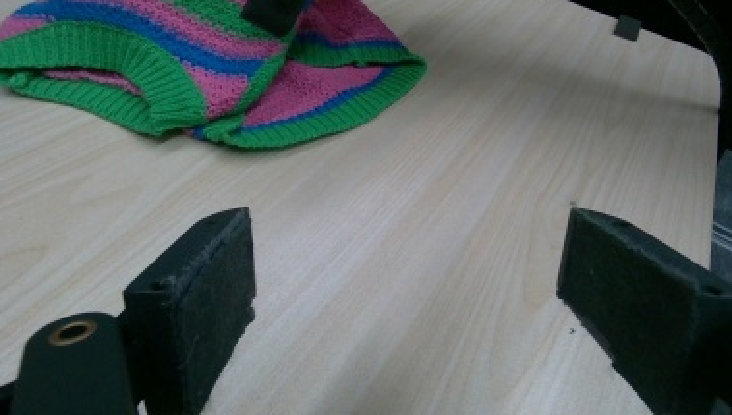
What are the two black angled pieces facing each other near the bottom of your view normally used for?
They are normally used for gripping and holding objects.
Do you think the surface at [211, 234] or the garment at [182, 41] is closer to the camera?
the surface at [211, 234]
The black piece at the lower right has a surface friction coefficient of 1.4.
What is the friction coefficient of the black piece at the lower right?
Its friction coefficient is 1.4.
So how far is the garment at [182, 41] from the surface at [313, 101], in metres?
0.073 metres
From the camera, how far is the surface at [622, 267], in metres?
0.075 metres
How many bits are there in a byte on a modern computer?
There are eight bits in a byte.
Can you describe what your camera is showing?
A knitted item with pink, green and blue stripes lies on a pale wood-grain tabletop, with two black gripper fingers in the foreground.
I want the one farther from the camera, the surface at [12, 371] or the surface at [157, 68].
the surface at [157, 68]
